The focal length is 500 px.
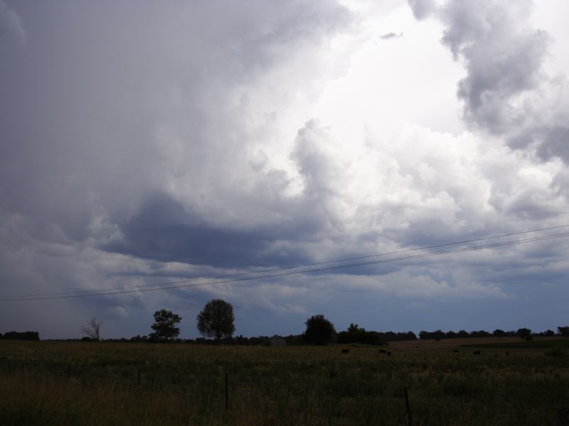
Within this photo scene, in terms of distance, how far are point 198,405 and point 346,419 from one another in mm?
4823

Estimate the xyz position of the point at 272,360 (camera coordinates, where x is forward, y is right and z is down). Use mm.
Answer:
(53338, -1323, 15701)

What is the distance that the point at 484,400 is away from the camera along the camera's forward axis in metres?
21.2

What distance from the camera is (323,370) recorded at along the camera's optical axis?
38022 millimetres

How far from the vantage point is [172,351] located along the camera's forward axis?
230ft

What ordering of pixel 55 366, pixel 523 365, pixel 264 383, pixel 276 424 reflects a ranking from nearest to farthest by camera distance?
1. pixel 276 424
2. pixel 264 383
3. pixel 55 366
4. pixel 523 365

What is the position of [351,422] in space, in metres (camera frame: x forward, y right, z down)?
(15.16, 2.01, 6.35)

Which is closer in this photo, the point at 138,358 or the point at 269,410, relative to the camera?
the point at 269,410

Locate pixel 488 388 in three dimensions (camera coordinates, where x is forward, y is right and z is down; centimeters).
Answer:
(2525, 1029, 887)

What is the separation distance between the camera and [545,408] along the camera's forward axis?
59.0 ft

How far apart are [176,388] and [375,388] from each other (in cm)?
972

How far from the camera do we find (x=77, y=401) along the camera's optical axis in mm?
15045

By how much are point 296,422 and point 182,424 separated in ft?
9.94

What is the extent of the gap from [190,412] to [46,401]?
14.2ft

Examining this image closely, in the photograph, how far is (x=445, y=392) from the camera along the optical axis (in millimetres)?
24797

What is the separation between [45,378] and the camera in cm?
2334

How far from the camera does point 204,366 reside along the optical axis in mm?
41722

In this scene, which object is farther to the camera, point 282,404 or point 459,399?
point 459,399

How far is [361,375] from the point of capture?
3314 cm

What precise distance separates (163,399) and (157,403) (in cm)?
117

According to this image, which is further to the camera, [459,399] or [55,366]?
[55,366]

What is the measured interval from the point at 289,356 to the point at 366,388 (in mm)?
38735

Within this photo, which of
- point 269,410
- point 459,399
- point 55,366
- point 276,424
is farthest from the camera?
point 55,366
